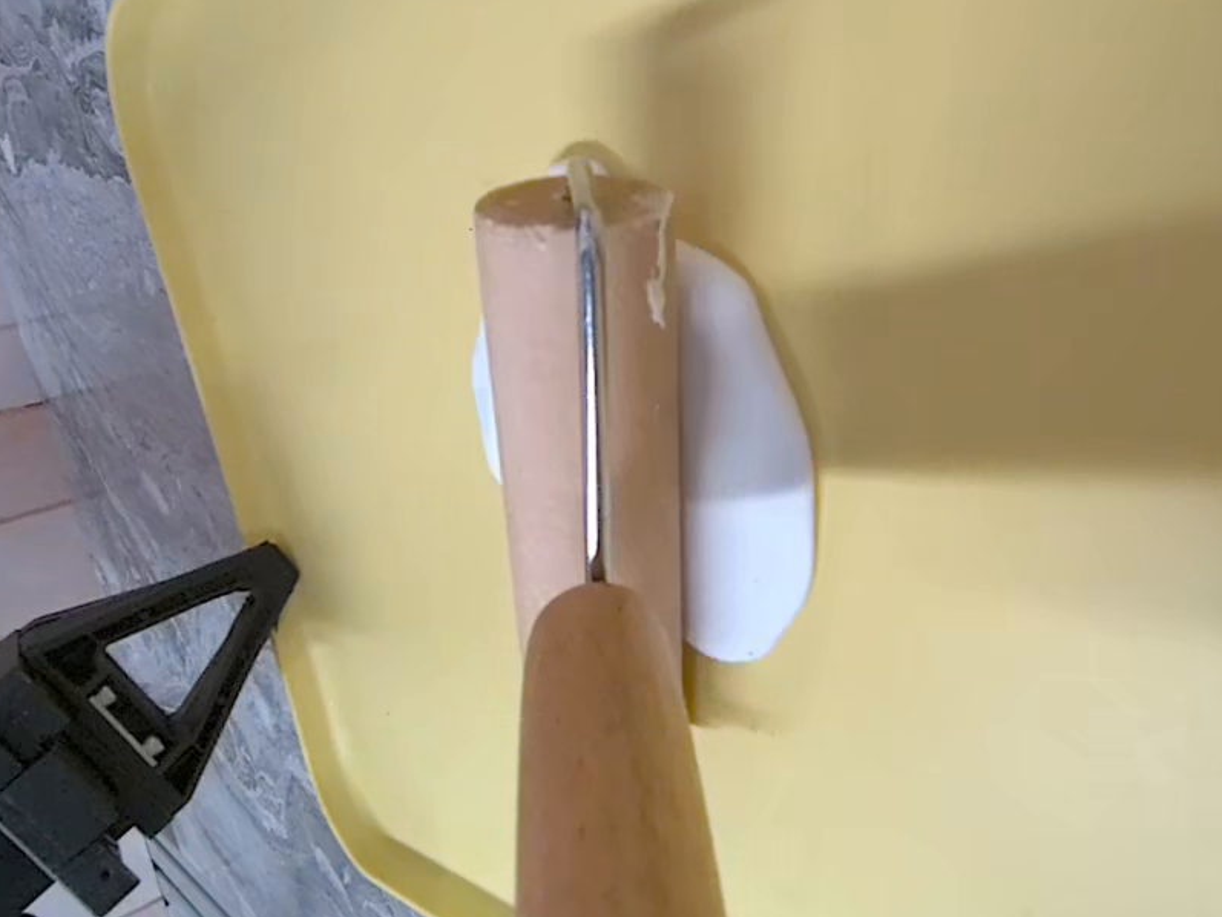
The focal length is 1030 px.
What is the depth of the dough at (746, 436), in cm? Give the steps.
True span ≈ 6.5 cm
Opposite edges: (742, 278), (752, 659)
Span in the image = √((752 − 742)² + (659 − 278)²) = 381 px
Depth = focal length × true span ÷ span in the image = 1030 × 6.5 ÷ 381 = 17.6 cm
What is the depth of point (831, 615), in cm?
17.3
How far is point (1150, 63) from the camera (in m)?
0.112
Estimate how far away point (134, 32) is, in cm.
30.9
